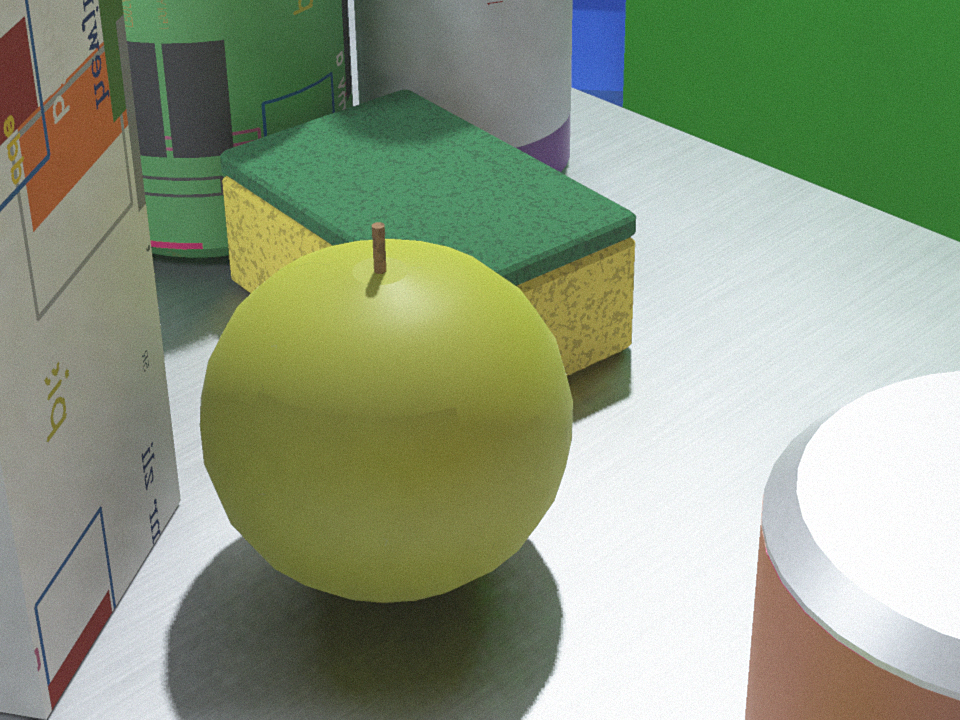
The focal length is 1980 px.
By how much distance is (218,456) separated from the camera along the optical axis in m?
0.388

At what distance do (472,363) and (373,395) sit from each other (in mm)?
20

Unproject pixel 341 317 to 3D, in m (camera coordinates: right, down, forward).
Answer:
(-0.026, -0.008, 0.378)

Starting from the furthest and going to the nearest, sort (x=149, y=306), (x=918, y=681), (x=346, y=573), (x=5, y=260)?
(x=149, y=306) > (x=346, y=573) > (x=5, y=260) > (x=918, y=681)

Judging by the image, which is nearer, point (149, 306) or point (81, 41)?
point (81, 41)

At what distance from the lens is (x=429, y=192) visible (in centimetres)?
48.4

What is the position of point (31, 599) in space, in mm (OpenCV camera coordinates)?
(-84, 45, 370)

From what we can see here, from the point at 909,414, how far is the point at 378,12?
31.5 cm

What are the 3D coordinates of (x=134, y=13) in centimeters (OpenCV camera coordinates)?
(-8.6, -8.6, 49.2)

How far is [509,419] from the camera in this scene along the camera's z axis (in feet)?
1.244

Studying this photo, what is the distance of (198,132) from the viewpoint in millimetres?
509

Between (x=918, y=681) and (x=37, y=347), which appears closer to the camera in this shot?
(x=918, y=681)

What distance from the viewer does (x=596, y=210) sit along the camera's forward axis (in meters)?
0.475

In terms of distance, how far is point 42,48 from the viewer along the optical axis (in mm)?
347

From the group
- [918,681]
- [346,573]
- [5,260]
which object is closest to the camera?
[918,681]

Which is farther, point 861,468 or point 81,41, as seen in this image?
point 81,41

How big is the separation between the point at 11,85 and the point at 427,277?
9.1 cm

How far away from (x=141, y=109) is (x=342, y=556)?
172 mm

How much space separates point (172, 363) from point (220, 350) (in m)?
0.100

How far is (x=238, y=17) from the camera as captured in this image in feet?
1.624

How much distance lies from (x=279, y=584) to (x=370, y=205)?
0.105 meters

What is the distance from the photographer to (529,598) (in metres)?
0.414

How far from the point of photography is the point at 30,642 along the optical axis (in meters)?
0.373
